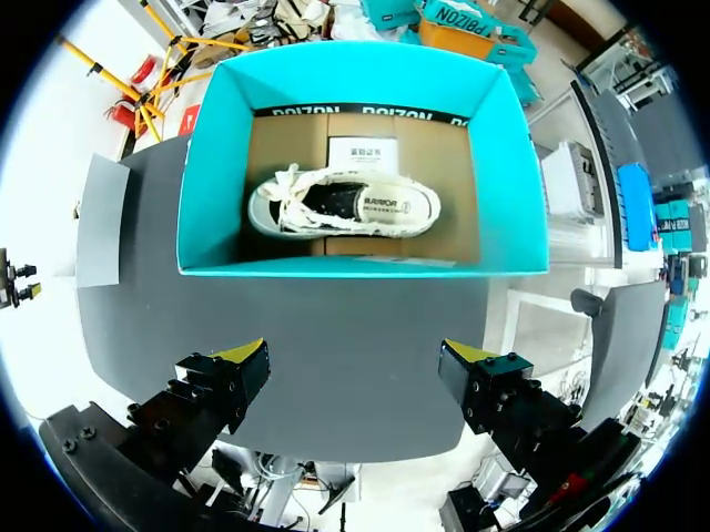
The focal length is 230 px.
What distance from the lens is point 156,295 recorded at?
0.345 metres

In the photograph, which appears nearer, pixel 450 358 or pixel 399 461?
pixel 450 358

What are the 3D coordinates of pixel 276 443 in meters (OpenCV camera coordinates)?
(-0.162, 0.369, 0.351)

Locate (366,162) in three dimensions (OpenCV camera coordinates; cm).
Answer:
(1.6, -15.9, 34.6)

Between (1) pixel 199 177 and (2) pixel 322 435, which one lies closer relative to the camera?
(1) pixel 199 177

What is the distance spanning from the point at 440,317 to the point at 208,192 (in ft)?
1.251

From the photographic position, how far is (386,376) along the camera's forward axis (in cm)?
35.2

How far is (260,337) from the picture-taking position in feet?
1.146

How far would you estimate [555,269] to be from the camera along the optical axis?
17.84 inches

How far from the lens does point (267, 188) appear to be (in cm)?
27.2

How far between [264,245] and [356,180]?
17.4 cm

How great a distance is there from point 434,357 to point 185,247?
1.271 feet

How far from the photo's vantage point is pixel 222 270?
0.195m

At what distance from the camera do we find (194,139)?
192 millimetres

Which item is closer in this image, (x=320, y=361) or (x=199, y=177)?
(x=199, y=177)

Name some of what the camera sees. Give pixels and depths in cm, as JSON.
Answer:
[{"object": "teal shoebox walls", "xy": [355, 78], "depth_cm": 25.7}, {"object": "shoe", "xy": [345, 206], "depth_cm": 27.0}]

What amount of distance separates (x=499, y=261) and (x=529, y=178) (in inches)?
4.96

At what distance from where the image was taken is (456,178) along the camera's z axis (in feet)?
1.117
